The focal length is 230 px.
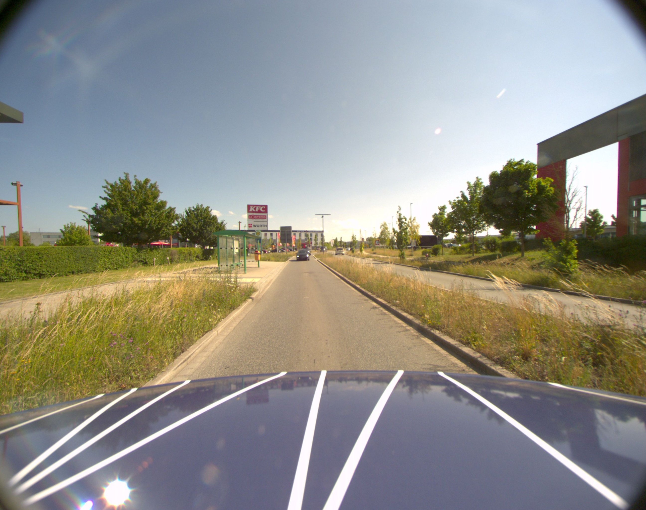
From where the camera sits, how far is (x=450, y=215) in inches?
955

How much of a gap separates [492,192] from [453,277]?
1027 cm

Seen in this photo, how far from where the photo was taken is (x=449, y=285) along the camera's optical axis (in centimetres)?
1064

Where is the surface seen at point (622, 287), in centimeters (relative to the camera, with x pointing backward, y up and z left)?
(-834, -109, -1095)

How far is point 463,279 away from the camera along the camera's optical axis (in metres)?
12.7

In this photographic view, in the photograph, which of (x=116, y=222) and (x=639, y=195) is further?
(x=639, y=195)

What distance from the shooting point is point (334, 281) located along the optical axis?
1176cm

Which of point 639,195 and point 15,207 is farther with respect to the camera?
point 639,195

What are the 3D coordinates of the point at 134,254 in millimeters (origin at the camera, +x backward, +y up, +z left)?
(-15173, 216, 12696)

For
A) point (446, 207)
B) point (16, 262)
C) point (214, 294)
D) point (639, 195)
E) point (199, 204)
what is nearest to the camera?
point (214, 294)

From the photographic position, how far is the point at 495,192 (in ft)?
60.9

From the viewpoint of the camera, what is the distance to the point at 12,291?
7.76 meters

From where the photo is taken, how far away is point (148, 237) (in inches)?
627

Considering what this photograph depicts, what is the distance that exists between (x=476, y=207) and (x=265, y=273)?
70.1ft

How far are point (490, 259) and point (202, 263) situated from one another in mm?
26589

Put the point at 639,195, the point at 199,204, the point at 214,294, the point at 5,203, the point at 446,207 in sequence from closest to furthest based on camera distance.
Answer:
1. the point at 214,294
2. the point at 5,203
3. the point at 639,195
4. the point at 199,204
5. the point at 446,207

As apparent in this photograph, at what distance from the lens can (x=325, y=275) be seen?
14645 mm

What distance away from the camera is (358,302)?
23.4 ft

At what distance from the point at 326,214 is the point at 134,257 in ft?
87.9

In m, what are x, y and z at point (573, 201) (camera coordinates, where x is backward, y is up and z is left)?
(-9.34, 2.31, -10.25)

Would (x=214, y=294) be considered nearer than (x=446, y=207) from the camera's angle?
Yes

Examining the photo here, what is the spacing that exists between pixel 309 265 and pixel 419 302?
18.3 m

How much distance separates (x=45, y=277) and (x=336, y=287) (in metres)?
12.9
